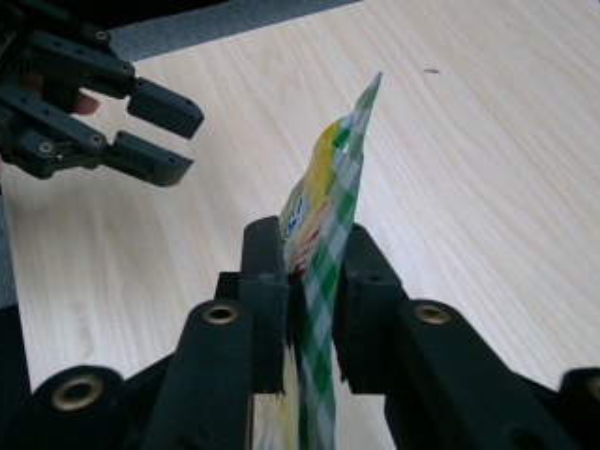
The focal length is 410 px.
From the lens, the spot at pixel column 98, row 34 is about 211 millimeters away.
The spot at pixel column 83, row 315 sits 260 millimeters from the camera.
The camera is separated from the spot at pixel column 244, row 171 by 320 millimeters.
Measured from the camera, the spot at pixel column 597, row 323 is 293 millimeters away.
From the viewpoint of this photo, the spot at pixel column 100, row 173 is 307 millimeters away.
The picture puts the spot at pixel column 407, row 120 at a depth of 355 millimeters.
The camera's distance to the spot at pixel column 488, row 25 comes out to 417 millimeters.
